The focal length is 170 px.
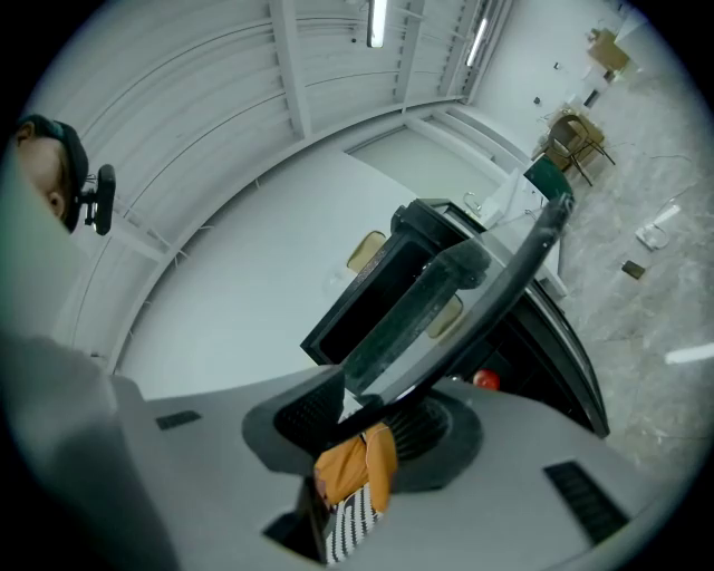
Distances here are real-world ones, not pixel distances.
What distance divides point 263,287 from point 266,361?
516 millimetres

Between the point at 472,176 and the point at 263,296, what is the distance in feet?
9.277

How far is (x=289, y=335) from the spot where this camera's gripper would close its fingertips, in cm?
105.6

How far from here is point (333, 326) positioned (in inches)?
13.57

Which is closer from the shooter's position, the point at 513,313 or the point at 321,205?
the point at 513,313

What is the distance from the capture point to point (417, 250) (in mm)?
326

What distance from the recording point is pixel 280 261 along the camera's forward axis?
1163mm

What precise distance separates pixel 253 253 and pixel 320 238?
55.8 cm

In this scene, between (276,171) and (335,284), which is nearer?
(335,284)

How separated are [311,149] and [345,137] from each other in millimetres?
482

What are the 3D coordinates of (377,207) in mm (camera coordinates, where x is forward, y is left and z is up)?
(1338, -126, 633)

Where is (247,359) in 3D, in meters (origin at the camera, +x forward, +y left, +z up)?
(0.956, 0.786, -0.521)

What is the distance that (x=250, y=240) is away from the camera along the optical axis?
122.5cm

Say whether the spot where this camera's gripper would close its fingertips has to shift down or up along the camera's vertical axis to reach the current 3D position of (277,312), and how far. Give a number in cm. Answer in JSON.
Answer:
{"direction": "down", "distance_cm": 14.6}

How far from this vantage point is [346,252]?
3.884 feet

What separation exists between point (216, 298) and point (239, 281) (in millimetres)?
248

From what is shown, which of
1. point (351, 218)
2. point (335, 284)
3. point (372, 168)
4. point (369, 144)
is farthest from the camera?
point (369, 144)

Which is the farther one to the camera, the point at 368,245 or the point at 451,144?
the point at 451,144

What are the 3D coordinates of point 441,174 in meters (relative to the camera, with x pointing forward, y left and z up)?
(1.820, -1.005, 1.396)

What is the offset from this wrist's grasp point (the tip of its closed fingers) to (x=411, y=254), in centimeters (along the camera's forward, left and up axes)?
(23.3, -10.8, 11.2)

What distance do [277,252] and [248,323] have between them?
0.563 m

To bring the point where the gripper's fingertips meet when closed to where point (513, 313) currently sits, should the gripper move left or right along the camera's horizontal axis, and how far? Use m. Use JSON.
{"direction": "right", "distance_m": 0.289}

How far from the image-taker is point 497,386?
1.181ft

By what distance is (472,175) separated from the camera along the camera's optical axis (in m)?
1.865

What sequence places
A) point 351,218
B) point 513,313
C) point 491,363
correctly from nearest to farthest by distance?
point 513,313 → point 491,363 → point 351,218

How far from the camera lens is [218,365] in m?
0.933

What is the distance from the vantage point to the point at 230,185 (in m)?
1.229
